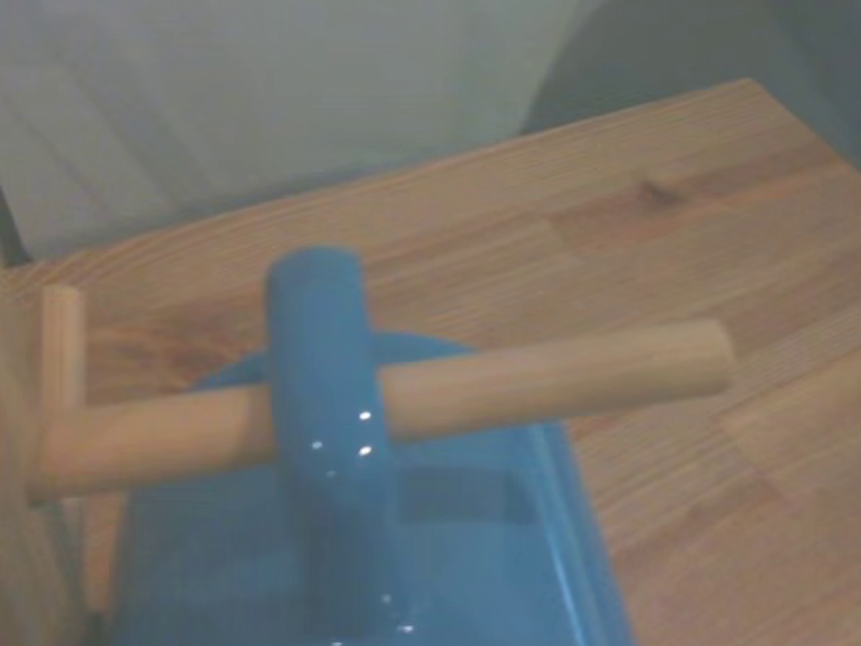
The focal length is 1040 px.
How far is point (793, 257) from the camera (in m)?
0.491
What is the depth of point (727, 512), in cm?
38.2
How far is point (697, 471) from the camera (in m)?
0.393
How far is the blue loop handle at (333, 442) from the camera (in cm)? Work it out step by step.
Real size ≈ 1.4 cm
Endpoints: (278, 450), (388, 435)
Size in pixels = √((388 − 278)² + (450 − 435)²) = 111 px
Depth = focal length × real size / size in pixels = 1040 × 1.4 / 111 = 13.1 cm
